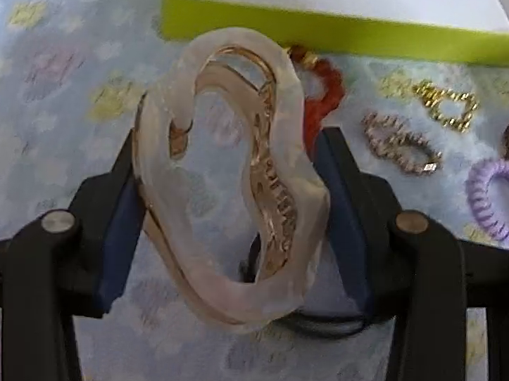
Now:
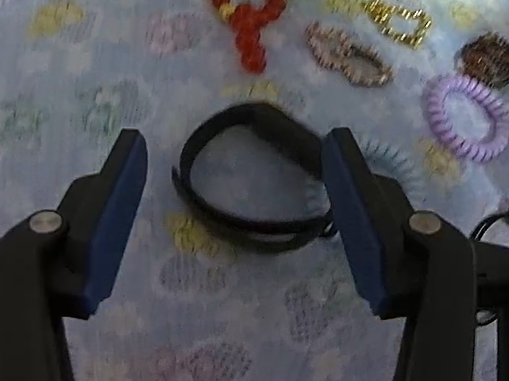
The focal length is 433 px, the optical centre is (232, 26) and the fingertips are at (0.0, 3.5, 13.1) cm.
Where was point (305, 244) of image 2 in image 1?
[358, 331]
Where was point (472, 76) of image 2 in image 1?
out of view
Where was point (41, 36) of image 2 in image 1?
[102, 120]
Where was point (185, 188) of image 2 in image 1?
[250, 279]
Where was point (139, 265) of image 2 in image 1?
[207, 350]
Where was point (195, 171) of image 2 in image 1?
[259, 262]
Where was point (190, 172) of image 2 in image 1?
[255, 263]
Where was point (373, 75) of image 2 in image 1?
[424, 163]
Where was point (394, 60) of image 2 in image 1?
[443, 146]
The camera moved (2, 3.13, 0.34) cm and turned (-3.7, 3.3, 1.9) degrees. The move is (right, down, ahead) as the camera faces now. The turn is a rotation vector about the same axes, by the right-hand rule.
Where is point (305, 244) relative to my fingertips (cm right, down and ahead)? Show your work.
Same point in image 1: (358, 331)
Lens distortion: too large to triangulate
Depth by eye ~ 13.8 cm
Right of the camera ~ 2.6 cm
Down from the camera ~ 7.7 cm
From the fingertips = (right, down, depth) - fingertips = (2.6, 7.7, 13.8) - (0.0, 3.5, 13.1) = (2.6, 4.2, 0.7) cm
Between the fingers? no
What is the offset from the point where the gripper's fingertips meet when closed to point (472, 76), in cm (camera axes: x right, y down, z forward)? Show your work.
Same point in image 1: out of view, so can't triangulate
Depth by eye ~ 22.0 cm
Right of the camera ~ 13.7 cm
Down from the camera ~ 2.9 cm
From the fingertips = (right, down, depth) - fingertips = (13.7, 2.9, 22.0) - (0.0, 3.5, 13.1) = (13.7, -0.6, 8.9) cm
Between the fingers? no
